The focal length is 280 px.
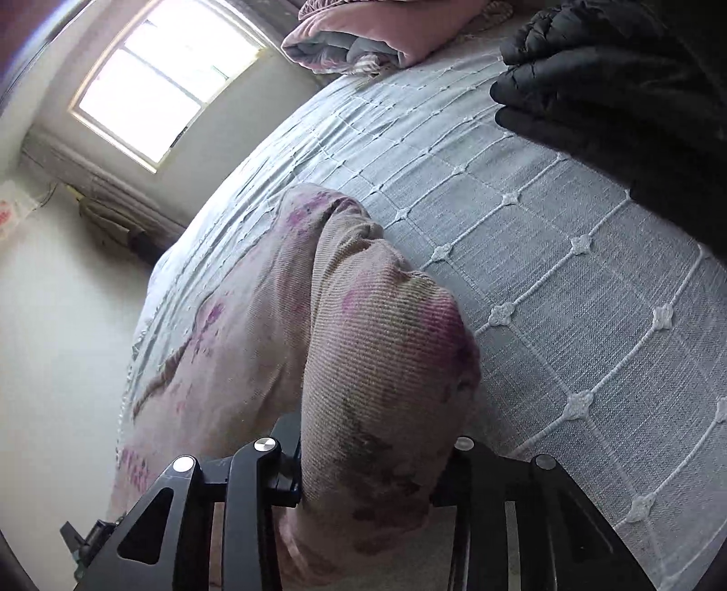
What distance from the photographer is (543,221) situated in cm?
16.1

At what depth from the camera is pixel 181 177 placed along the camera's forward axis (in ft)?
5.667

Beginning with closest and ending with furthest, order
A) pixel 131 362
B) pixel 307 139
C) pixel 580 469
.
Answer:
1. pixel 580 469
2. pixel 307 139
3. pixel 131 362

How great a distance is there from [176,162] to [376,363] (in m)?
2.565

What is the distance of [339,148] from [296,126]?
0.565m

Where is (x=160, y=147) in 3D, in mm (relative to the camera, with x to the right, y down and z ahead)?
(-1729, -1453, 1536)

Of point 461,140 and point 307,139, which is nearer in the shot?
point 461,140

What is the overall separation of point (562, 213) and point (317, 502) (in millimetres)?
217

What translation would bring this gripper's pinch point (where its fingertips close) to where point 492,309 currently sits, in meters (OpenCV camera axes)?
(0.077, -0.044, 0.032)

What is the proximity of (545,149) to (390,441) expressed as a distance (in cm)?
26.6

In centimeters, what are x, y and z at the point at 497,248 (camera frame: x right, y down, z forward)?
(9.2, -5.1, 17.7)

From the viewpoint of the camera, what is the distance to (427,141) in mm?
288

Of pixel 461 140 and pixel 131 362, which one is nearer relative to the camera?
pixel 461 140

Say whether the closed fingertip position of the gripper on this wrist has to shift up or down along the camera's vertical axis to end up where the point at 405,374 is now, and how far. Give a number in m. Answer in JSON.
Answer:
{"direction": "up", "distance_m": 0.024}

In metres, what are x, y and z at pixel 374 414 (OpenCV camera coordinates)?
(0.002, 0.023, 0.066)

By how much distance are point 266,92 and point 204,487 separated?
2.458 m

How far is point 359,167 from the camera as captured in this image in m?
0.352

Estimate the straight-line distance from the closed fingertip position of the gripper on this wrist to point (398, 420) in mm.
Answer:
65

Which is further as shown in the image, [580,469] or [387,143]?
[387,143]

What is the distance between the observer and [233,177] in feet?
3.364

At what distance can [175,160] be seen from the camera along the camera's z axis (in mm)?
1611

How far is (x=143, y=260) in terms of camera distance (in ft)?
5.974

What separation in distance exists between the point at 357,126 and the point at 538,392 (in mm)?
533

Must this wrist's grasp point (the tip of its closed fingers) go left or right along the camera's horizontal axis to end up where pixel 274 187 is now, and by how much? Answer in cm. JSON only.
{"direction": "left", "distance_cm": 19.8}

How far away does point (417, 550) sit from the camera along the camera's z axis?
119mm

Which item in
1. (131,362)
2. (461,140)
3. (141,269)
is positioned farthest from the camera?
(141,269)

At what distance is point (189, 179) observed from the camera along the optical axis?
1.771 m
